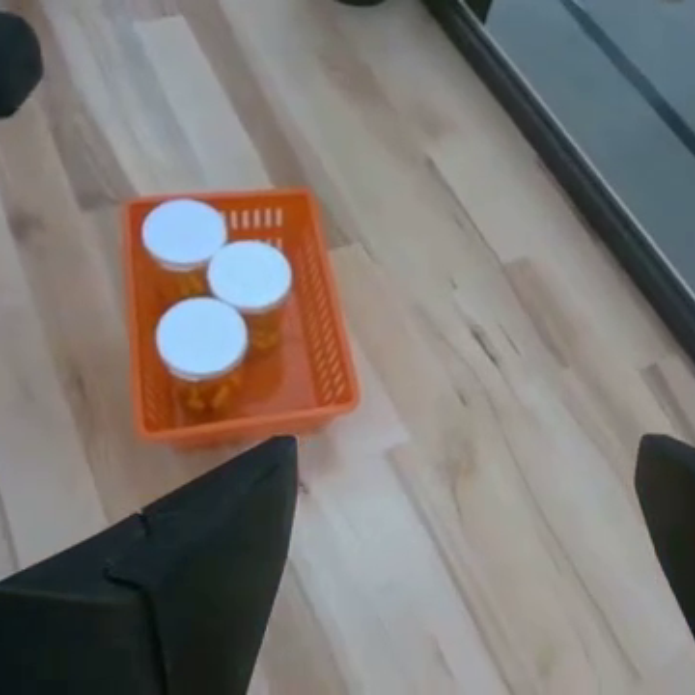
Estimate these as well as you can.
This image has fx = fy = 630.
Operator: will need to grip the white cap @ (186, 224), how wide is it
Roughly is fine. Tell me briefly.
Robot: About 44 millimeters, judging by the image.
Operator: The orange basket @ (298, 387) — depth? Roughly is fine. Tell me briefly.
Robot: I'd say 390 millimeters.
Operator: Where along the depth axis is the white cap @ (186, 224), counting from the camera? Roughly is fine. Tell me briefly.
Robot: 350 millimeters or so.
